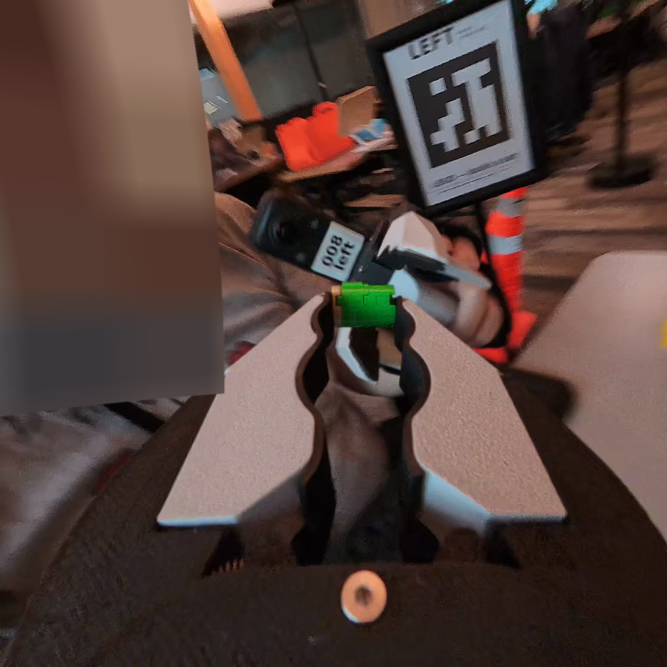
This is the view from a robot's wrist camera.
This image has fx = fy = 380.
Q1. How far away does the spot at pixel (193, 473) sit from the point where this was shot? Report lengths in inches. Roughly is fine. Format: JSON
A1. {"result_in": 3}

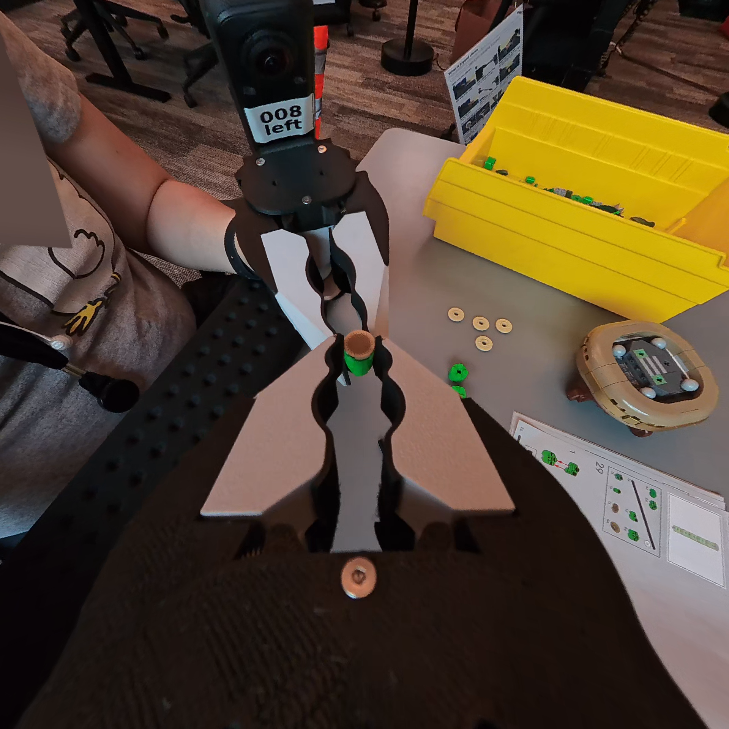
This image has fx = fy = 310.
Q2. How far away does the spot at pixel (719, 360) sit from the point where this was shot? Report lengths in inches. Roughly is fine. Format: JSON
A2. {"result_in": 13}

